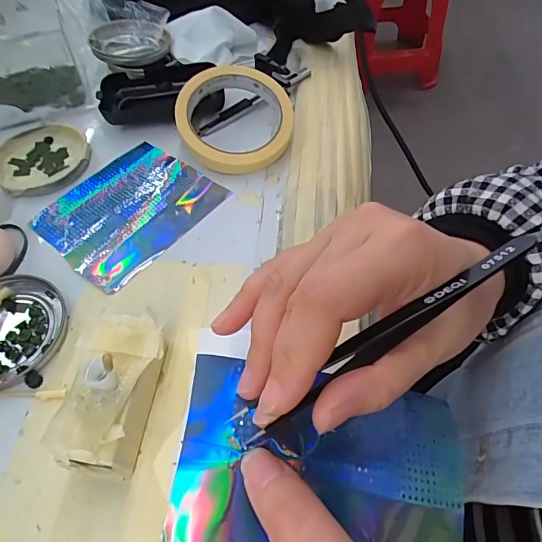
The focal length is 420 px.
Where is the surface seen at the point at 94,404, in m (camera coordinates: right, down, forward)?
(-0.090, 0.068, 0.213)

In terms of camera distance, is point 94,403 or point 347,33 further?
point 347,33

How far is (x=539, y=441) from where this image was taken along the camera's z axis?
180 mm

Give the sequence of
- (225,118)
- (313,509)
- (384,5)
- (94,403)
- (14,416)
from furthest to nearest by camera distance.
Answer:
1. (384,5)
2. (225,118)
3. (14,416)
4. (94,403)
5. (313,509)

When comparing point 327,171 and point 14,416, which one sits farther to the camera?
point 327,171

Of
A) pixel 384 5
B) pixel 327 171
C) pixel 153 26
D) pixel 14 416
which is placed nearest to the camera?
pixel 14 416

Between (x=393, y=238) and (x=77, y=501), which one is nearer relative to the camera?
(x=393, y=238)

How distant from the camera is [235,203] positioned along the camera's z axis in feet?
1.09

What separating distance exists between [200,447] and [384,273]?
0.09 meters

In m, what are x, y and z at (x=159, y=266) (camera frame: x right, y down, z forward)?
(-0.080, -0.003, 0.299)

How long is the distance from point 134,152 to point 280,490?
1.043 ft

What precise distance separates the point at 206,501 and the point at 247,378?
0.151 ft

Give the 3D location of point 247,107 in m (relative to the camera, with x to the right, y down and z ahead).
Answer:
(-0.022, -0.154, 0.394)

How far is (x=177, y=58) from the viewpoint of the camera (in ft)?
1.37

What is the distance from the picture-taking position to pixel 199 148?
338mm

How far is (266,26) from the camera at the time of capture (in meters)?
0.48

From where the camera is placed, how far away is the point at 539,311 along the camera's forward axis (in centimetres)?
20.7

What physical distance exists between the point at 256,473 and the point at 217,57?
0.40 m

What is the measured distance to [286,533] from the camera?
131mm

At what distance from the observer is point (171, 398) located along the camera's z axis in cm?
24.6

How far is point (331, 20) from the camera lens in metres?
0.42

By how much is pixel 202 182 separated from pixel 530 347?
0.828ft

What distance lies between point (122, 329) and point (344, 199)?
0.19m
